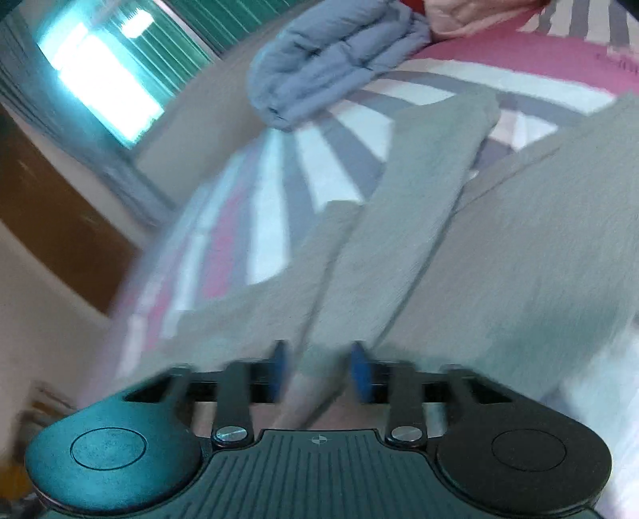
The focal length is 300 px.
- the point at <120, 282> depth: 73.1 in
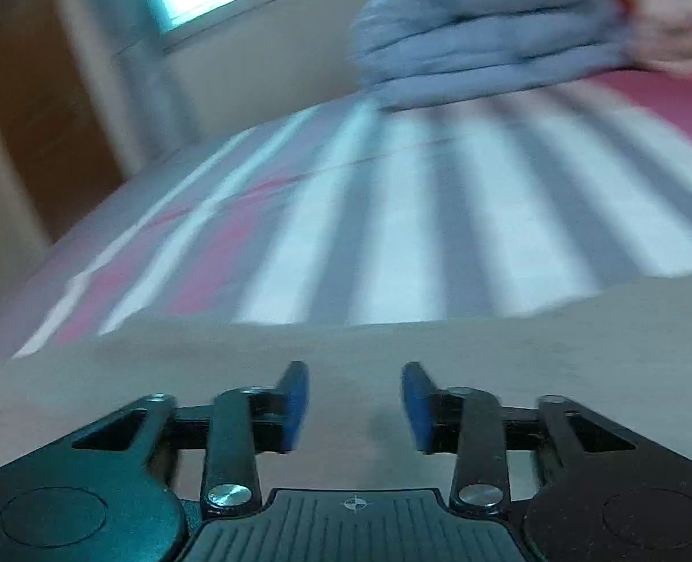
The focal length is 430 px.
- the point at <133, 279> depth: 17.5 in
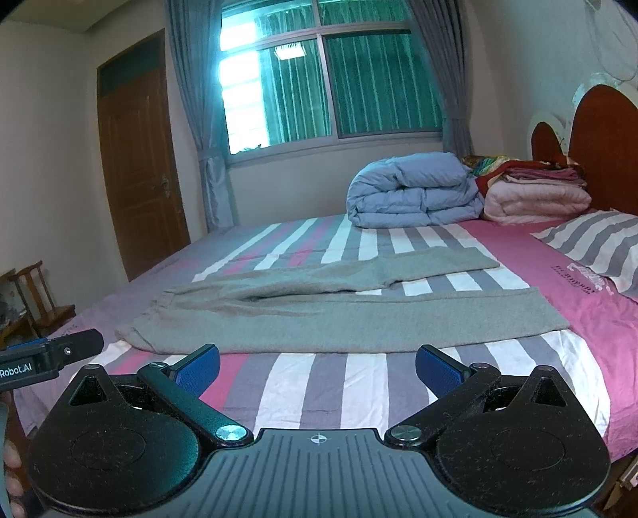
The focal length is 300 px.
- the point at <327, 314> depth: 21.3 in
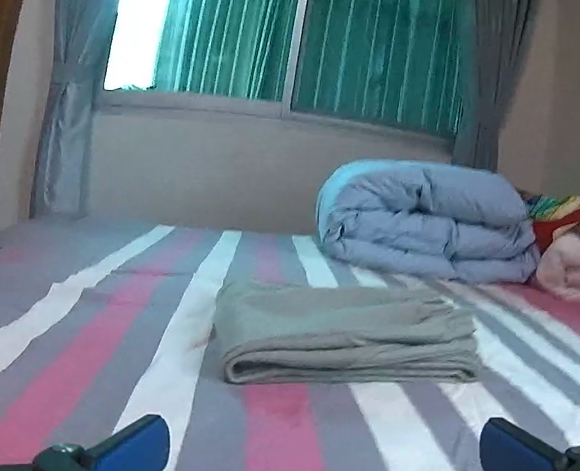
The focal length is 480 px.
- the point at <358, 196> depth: 42.7 in
